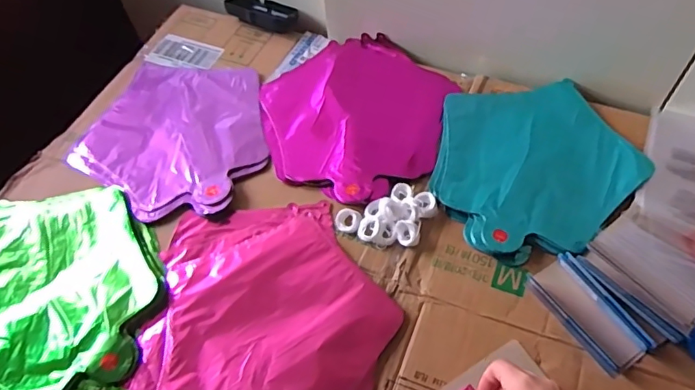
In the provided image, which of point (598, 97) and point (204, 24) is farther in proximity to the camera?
point (204, 24)

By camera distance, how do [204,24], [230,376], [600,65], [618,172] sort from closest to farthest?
1. [230,376]
2. [618,172]
3. [600,65]
4. [204,24]

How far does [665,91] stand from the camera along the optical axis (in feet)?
2.164

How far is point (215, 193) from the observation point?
603 mm

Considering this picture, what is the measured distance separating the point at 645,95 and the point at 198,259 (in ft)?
1.971

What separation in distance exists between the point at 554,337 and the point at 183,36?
0.697 m

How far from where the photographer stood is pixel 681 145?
0.613 m

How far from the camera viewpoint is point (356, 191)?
1.932ft

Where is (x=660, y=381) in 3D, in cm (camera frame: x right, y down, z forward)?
(29.2, 17.4, 46.0)

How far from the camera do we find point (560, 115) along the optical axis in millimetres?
652

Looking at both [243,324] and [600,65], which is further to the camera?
[600,65]

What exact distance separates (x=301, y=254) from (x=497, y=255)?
21.2cm

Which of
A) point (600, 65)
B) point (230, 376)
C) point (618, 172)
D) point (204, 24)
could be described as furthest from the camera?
point (204, 24)

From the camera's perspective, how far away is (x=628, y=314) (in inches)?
18.72

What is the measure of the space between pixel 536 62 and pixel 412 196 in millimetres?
281

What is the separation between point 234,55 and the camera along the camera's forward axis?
77.1cm

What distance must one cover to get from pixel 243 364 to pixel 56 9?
2.763ft

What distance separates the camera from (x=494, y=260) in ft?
1.772

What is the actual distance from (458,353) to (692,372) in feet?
0.710

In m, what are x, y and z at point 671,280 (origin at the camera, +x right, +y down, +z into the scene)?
(0.326, 0.087, 0.503)

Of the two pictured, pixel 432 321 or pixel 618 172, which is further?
pixel 618 172

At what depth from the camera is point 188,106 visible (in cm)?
70.2

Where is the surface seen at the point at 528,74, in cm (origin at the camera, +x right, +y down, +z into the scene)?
(24.8, -16.4, 70.4)
